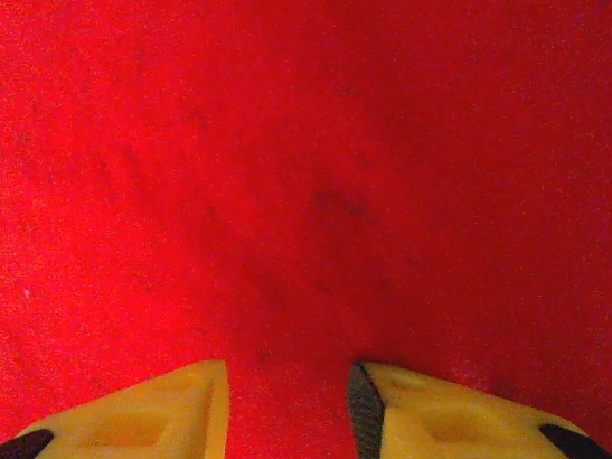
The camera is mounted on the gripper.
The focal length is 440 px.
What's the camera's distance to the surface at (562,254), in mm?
65

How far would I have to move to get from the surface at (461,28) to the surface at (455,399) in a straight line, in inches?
2.2

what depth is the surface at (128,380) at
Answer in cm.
12.9

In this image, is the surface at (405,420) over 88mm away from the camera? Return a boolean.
false

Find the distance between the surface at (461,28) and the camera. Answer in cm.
5.9

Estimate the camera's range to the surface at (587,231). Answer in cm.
6.3

